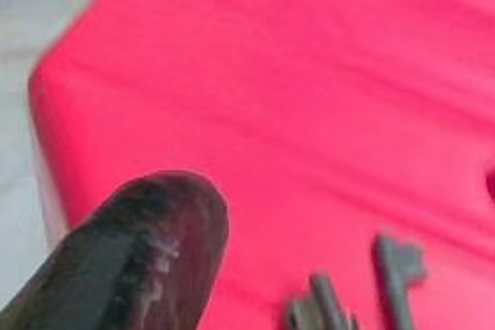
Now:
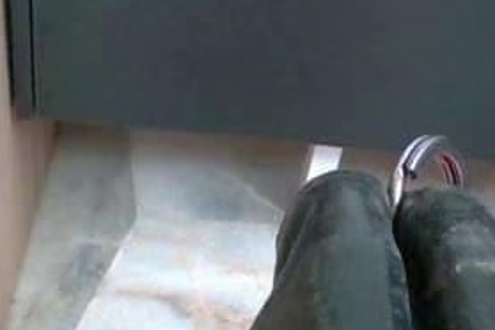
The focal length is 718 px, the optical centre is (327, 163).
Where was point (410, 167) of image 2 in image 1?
moved
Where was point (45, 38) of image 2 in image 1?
out of view
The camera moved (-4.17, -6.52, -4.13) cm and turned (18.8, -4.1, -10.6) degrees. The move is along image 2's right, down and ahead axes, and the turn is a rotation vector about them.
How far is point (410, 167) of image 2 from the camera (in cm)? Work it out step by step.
Match in image 1: it moved, so can't triangulate
Estimated depth ≈ 11.4 cm
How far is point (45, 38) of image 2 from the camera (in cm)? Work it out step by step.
Match in image 1: out of view, so can't triangulate
Estimated depth ≈ 66.6 cm
